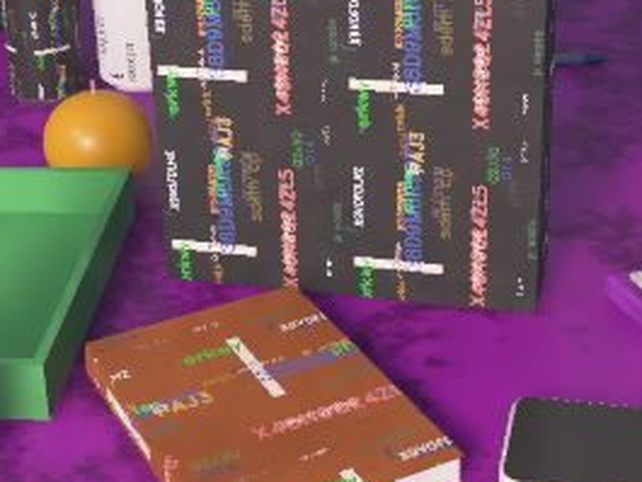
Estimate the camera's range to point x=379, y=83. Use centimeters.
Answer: 76.5 centimetres
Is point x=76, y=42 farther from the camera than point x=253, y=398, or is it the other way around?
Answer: point x=76, y=42
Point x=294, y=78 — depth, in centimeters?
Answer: 77.5 centimetres
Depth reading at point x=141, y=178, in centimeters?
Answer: 96.9 centimetres
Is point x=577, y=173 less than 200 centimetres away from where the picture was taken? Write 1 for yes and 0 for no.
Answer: 1
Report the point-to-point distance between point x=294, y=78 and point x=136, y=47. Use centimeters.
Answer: 32.3 centimetres
